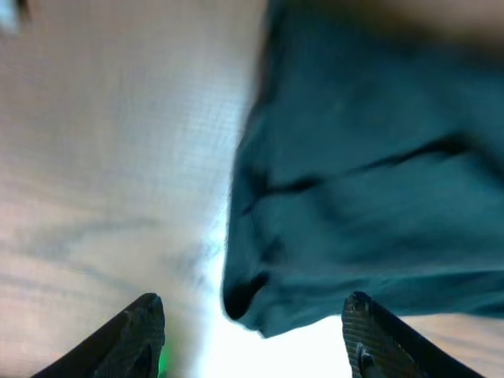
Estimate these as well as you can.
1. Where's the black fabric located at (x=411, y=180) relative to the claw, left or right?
Right
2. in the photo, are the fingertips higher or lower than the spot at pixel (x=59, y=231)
Lower
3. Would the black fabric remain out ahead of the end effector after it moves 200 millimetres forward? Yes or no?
No
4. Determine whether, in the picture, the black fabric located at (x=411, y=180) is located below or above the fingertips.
Above
